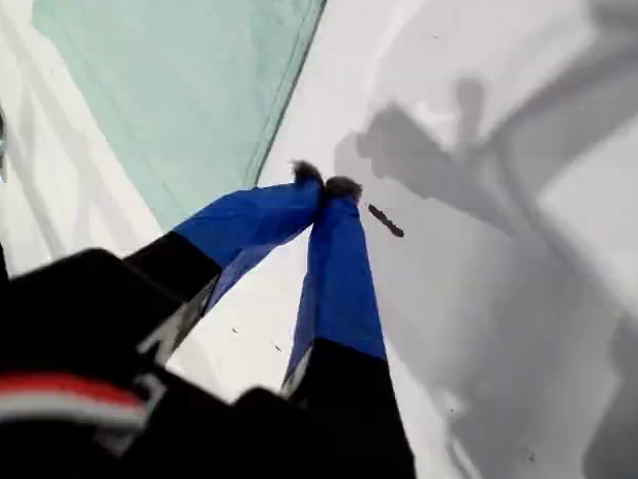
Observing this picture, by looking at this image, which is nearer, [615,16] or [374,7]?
[615,16]

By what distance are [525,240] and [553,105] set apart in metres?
0.040

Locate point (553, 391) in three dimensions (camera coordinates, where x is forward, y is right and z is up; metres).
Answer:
(0.162, 0.074, -0.048)

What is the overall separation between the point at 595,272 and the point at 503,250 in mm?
27

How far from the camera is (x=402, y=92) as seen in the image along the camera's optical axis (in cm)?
16.8

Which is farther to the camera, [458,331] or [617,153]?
[458,331]

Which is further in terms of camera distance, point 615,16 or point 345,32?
point 345,32

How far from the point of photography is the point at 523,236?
0.499 feet

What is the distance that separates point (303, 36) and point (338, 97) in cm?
2.5

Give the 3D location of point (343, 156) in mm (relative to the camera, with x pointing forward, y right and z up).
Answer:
(198, 10, 32)

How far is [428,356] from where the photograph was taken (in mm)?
196

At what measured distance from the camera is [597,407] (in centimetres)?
15.3

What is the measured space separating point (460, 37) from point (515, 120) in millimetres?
29

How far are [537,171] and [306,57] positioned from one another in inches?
3.83

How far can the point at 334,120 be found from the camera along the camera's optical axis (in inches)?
7.72

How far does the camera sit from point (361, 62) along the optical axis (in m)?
0.177

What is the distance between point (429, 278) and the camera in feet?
0.604

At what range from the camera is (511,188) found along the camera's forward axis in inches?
5.92

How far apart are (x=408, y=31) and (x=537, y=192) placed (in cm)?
6.3

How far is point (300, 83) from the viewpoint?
20.1 cm

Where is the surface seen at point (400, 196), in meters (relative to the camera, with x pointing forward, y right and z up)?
(0.182, 0.029, 0.016)
